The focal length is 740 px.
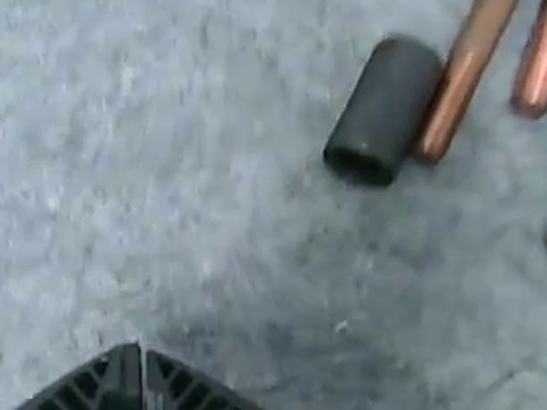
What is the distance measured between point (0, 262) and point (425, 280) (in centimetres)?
10.0

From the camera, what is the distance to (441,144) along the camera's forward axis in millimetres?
184

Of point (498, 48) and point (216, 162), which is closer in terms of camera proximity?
point (216, 162)

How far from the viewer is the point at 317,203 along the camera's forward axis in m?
0.18

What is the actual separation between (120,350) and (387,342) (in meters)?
0.07

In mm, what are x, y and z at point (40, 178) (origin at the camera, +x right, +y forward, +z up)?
(-58, 179, 7)

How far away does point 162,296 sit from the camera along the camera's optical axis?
0.17 m

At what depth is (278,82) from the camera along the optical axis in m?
0.20

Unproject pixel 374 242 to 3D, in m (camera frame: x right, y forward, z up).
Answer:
(0.024, 0.180, -0.009)

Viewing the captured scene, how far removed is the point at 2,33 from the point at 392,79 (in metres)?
0.10

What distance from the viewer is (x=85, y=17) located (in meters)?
0.20

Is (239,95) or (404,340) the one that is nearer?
(404,340)

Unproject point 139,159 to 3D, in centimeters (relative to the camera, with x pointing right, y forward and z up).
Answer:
(-3.4, 18.4, 1.2)

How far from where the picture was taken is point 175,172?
0.601 ft

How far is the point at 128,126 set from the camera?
0.19 metres

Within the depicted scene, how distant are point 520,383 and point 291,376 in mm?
50

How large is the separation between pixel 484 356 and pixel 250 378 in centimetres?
5.3

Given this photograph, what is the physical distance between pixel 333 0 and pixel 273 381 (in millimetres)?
106

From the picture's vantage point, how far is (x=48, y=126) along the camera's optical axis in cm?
18.5

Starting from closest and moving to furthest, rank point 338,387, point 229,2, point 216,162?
point 338,387 → point 216,162 → point 229,2

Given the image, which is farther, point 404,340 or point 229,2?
point 229,2

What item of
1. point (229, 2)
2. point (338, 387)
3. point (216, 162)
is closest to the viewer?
point (338, 387)

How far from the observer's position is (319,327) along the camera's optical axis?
0.17m
